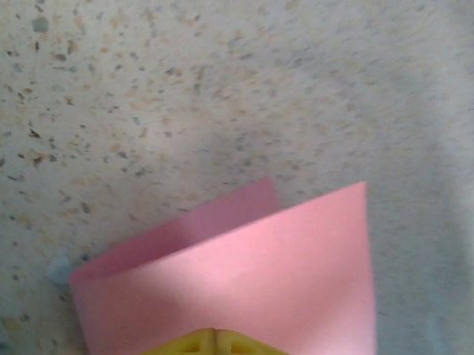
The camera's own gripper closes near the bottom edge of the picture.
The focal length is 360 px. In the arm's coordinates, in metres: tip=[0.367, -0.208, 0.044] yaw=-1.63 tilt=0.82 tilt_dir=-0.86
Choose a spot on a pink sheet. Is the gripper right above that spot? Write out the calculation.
Pink sheet: pixel (284, 279)
Where the gripper would land: (152, 324)
Error right in the image: about 0.026 m
Error up in the image: about 0.018 m
Image right, in the arm's axes = (cos(yaw), sin(yaw)) = (cos(-1.63), sin(-1.63)) = (-0.059, -0.998)
Image up, in the arm's axes = (-sin(yaw), cos(yaw)) = (0.998, -0.059)
Move = error right * image right + error up * image up = 0.026 * (-0.059, -0.998) + 0.018 * (0.998, -0.059) = (0.016, -0.027) m
Goal = tip + move = (0.367, -0.208) + (0.016, -0.027) = (0.383, -0.235) m
Distance to move = sqrt(0.016^2 + (-0.027)^2) = 0.031 m
Lined up (within 0.02 m)? 0.031 >= 0.02, so no
